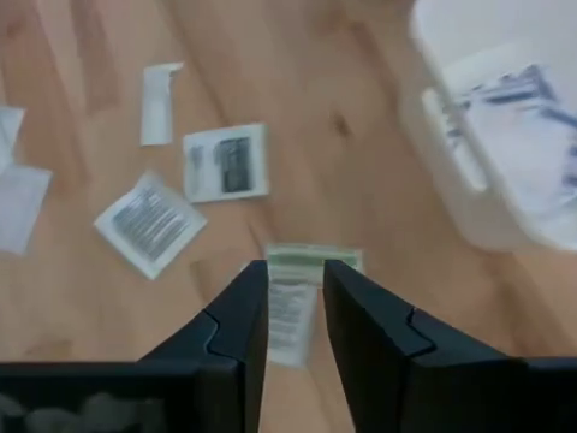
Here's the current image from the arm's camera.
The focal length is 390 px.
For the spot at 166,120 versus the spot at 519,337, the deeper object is the spot at 166,120.
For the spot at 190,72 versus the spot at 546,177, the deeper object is the spot at 190,72.
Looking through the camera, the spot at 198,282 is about 24.5 cm away.
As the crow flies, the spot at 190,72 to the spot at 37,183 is 13.3 cm.
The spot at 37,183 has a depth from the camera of 26.4 cm.
